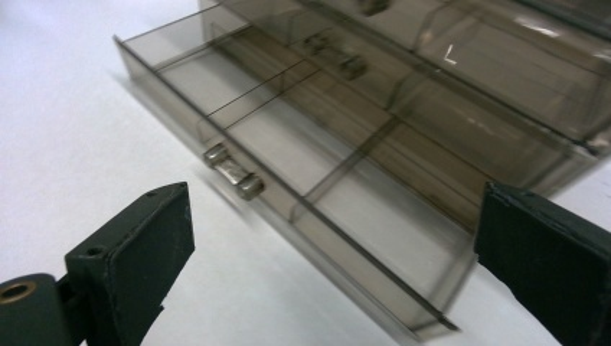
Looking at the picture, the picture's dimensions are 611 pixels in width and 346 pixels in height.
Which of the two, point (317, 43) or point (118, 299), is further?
point (317, 43)

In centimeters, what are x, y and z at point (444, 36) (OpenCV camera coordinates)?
(5.6, -5.4, 12.4)

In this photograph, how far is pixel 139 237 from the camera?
0.222ft

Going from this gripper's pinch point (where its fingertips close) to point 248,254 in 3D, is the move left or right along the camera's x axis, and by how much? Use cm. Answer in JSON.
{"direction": "left", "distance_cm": 3.5}

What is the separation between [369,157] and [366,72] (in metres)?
0.052

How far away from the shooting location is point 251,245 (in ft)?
0.488

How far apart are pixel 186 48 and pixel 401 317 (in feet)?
0.746

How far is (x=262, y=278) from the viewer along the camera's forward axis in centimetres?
14.0

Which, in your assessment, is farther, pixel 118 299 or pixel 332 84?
pixel 332 84

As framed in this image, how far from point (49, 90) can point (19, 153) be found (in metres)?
0.052

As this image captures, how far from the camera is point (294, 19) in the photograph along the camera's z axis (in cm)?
17.0

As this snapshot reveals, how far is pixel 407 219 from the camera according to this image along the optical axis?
0.554ft

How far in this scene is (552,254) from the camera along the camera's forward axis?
0.066m

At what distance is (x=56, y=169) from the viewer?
0.159m

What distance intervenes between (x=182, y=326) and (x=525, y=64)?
163 mm

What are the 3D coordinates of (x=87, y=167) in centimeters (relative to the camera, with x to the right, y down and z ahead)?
(-11.4, -0.2, 16.3)

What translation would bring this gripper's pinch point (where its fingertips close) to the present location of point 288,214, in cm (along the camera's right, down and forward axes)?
(-1.6, 1.3, 3.8)

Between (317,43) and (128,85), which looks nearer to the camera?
(317,43)

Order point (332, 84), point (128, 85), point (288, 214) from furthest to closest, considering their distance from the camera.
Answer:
point (128, 85), point (332, 84), point (288, 214)

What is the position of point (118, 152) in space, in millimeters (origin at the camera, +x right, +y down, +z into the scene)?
(-102, -11, 171)

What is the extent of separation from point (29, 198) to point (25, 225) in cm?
1.5

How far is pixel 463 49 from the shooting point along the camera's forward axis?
0.402ft

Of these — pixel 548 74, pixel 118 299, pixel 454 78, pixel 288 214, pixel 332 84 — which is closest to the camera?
pixel 118 299

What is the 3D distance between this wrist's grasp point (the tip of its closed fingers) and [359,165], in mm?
80

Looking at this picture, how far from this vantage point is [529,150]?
0.126 m

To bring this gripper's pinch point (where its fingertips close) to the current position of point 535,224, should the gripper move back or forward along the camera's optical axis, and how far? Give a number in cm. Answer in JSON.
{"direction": "back", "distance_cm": 4.2}
